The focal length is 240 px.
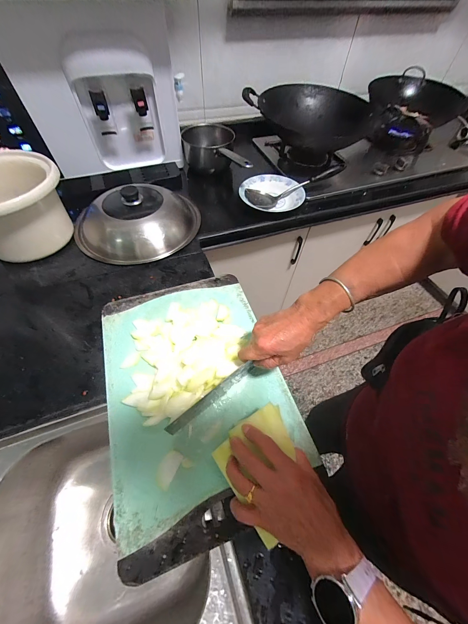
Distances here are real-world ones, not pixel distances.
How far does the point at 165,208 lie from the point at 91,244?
20.6 cm

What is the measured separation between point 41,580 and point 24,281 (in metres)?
0.56

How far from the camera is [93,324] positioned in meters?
0.49

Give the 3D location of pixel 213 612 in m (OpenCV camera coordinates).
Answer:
(-0.027, 0.387, 0.317)

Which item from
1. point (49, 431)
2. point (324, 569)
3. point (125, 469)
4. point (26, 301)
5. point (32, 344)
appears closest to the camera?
point (324, 569)

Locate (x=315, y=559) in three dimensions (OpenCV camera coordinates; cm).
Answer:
(8.6, 26.2, 25.8)

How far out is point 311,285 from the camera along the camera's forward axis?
1.05 m

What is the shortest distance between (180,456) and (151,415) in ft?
0.25

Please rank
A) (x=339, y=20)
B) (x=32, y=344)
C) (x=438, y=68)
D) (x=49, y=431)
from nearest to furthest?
(x=49, y=431) < (x=32, y=344) < (x=339, y=20) < (x=438, y=68)

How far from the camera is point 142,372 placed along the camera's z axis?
0.43 meters

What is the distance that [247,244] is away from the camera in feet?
2.38

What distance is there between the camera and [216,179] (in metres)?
0.81

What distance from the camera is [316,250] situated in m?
0.92

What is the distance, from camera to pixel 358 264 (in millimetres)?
328

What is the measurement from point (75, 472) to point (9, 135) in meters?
0.82

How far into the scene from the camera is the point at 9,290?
52.2 centimetres

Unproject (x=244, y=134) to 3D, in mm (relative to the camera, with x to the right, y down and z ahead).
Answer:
(40, -701, 931)

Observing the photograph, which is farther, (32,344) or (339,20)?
(339,20)

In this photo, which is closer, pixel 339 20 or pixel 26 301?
pixel 26 301

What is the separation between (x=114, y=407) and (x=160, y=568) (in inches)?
8.38

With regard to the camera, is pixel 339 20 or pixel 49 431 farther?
pixel 339 20

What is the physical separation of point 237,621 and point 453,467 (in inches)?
13.13

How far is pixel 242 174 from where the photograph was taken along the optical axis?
748mm
